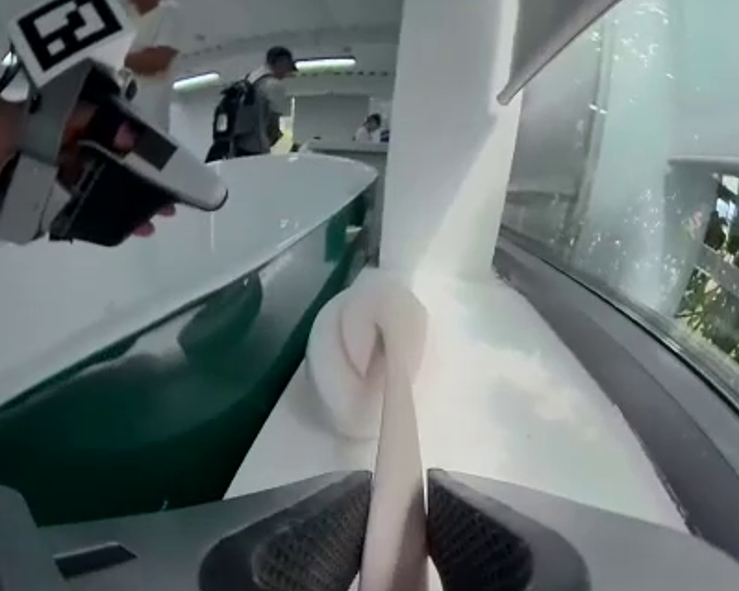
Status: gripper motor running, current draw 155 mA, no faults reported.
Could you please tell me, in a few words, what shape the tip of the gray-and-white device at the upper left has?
Rounded and tapered
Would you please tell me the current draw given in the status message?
The reported current draw is 155 mA.
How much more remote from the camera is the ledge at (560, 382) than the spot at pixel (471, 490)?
5.7 inches
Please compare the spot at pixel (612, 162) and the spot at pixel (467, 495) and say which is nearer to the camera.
the spot at pixel (467, 495)
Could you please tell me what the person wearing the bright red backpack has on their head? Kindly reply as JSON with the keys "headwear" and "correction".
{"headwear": "a dark cap", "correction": "The backpack is dark, not bright red."}
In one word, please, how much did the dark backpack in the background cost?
Unknown
